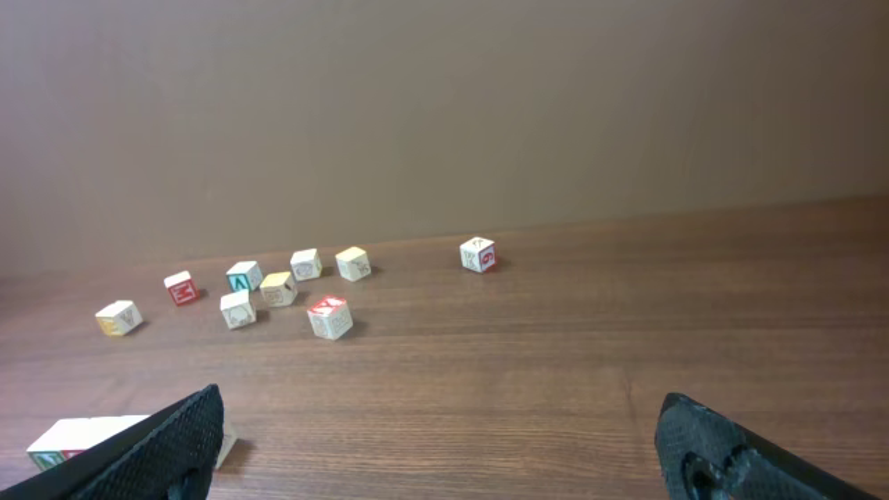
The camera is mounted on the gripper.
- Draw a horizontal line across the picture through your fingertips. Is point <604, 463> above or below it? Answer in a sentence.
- In the picture, point <604, 463> is below the fingertips.
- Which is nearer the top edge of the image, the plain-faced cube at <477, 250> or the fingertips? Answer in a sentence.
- The plain-faced cube at <477, 250> is nearer the top of the image than the fingertips.
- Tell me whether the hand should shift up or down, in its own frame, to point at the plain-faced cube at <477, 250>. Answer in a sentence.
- For pointing at the plain-faced cube at <477, 250>, the required vertical shift in the tool frame is down.
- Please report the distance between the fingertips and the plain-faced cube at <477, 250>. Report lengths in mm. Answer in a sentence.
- The plain-faced cube at <477, 250> is located 428 millimetres from the end effector's fingertips.
